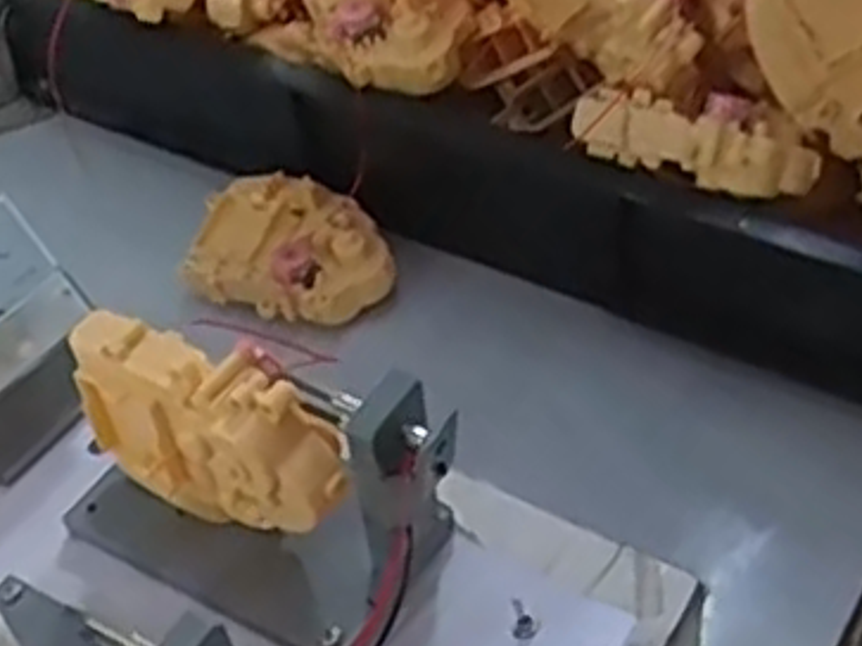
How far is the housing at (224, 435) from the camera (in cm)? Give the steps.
Edges: (78, 394), (346, 460)
Real size ≈ 8.9 cm
Apparent size = √((346 - 78)² + (460 - 394)²) = 276 px
Focal length ≈ 1350 px
Distance from the camera = focal length · real size / apparent size = 1350 · 8.9 / 276 = 43.5 cm
